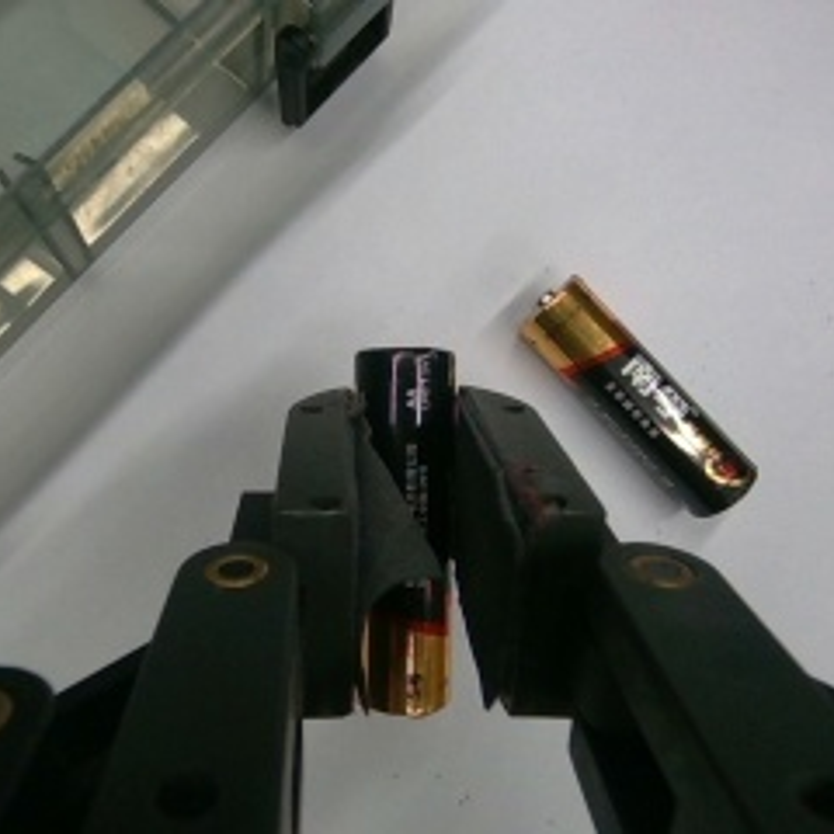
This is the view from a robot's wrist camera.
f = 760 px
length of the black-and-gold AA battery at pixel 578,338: 5 cm.
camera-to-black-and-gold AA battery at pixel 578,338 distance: 13 cm.
